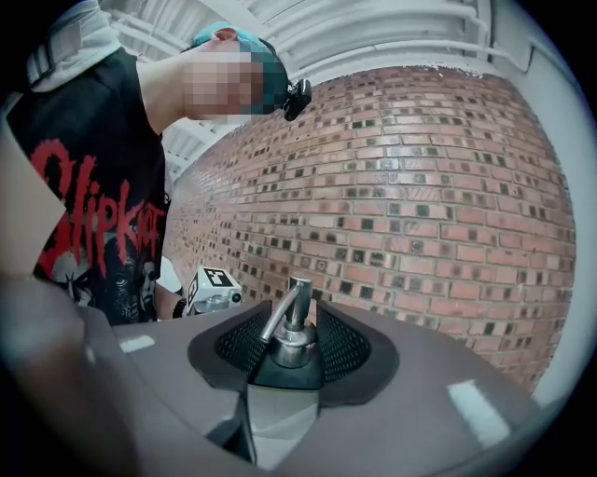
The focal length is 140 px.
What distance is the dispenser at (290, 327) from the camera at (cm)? Looking through the camera, the dispenser at (290, 327) is about 9.2 cm away.
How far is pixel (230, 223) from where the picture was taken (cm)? Pixel (230, 223) sits 95.0 cm from the camera.
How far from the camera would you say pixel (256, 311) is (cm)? From the viewpoint of this photo, pixel (256, 311) is 8.9 cm away.
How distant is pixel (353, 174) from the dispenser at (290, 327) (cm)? The distance separating the dispenser at (290, 327) and pixel (353, 174) is roughly 59.2 cm.
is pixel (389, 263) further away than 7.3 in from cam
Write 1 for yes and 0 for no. 1
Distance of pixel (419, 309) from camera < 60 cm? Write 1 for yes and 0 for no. 1
